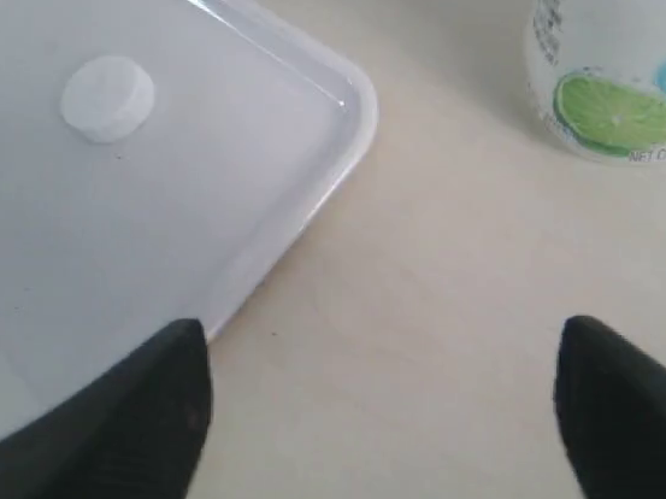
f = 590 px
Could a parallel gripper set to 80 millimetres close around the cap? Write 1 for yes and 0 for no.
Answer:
1
